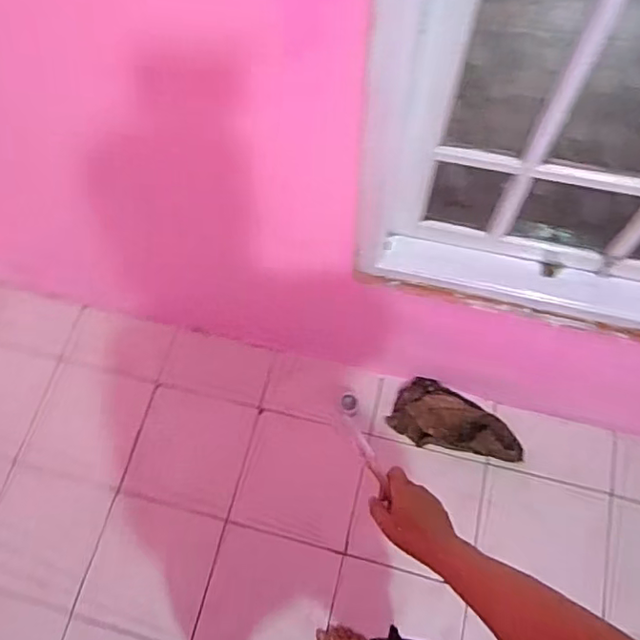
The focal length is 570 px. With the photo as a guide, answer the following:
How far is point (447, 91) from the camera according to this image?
796 millimetres

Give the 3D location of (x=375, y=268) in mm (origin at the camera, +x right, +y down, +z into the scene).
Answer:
(105, -98, 1117)

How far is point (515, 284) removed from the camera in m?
1.121

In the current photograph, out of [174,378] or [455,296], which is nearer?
[455,296]

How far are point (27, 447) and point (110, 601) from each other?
1.646ft

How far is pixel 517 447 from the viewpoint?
1.449 meters

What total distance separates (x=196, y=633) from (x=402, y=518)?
930 mm

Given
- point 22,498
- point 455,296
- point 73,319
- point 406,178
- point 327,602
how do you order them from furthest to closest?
point 73,319, point 22,498, point 327,602, point 455,296, point 406,178

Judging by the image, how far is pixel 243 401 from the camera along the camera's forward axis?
5.396 feet

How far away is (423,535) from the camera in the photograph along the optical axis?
26.20 inches

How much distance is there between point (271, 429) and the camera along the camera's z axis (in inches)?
60.30

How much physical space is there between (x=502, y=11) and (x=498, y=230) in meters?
1.147

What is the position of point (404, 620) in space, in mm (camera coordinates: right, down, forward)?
(201, 724, 1361)

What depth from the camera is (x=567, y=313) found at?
1116 millimetres

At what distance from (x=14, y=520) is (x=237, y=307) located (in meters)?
0.847

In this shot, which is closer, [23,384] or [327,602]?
[327,602]

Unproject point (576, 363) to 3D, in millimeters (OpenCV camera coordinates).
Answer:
(664, 118, 1512)

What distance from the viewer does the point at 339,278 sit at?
162.7 centimetres

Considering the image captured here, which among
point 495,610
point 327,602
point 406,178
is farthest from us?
point 327,602

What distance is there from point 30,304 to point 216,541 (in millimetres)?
925

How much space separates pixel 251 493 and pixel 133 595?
38.5 cm

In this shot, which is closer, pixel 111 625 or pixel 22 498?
pixel 111 625

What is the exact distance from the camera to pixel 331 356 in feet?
5.465
